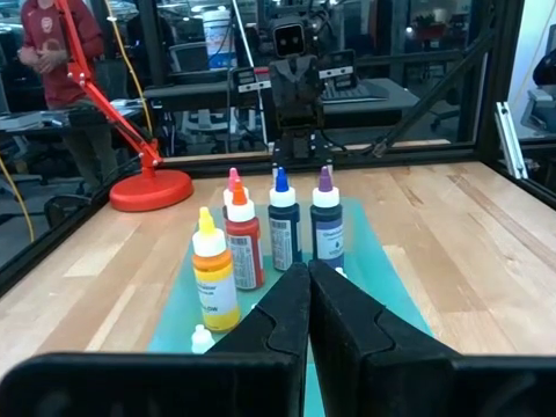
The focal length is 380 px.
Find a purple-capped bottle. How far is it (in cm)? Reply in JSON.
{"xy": [327, 226], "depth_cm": 39.8}
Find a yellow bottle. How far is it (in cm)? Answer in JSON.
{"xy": [210, 272], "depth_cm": 33.5}
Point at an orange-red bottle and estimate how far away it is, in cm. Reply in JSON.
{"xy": [242, 241], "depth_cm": 39.0}
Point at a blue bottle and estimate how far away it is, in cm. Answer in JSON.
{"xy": [283, 232], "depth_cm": 42.1}
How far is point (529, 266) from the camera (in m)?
0.40
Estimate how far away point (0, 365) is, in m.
0.33
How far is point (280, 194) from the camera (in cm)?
40.6
